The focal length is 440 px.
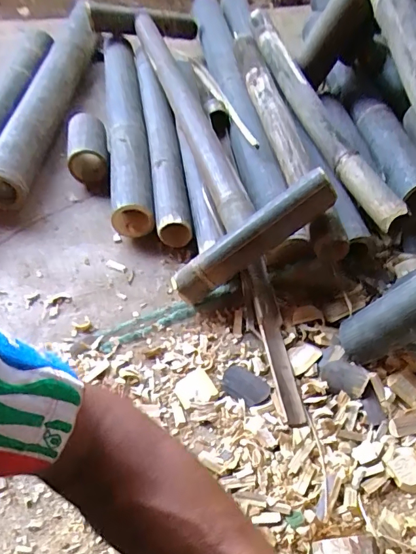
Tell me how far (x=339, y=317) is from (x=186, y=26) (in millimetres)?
855

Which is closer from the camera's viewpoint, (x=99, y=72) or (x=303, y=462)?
(x=303, y=462)

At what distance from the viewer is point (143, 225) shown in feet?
2.61

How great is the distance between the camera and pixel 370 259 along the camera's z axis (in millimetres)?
696

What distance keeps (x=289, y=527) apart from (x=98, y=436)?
0.32 m

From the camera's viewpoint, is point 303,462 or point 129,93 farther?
point 129,93

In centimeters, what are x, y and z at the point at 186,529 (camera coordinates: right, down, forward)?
(-1.3, 14.9, 23.9)

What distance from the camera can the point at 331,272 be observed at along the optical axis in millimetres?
649

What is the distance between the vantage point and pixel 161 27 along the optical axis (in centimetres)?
111.9

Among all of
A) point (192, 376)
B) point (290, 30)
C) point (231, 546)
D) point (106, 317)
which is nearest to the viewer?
point (231, 546)

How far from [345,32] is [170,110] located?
0.35 m

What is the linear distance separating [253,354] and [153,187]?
0.34 meters

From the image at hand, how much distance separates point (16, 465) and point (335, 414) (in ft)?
1.37

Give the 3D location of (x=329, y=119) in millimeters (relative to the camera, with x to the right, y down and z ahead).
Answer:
(211, -261, 794)

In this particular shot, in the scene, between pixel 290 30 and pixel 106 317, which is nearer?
pixel 106 317

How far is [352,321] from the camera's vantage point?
59.7cm

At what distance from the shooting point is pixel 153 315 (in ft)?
2.27

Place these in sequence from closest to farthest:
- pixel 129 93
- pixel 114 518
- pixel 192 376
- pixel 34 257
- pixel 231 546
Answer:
pixel 231 546
pixel 114 518
pixel 192 376
pixel 34 257
pixel 129 93

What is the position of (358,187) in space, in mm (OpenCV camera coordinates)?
(237, -135, 706)

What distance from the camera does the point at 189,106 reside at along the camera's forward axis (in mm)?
831

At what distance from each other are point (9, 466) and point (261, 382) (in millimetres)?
403

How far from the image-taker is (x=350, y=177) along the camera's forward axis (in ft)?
2.35

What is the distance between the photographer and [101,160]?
0.89m
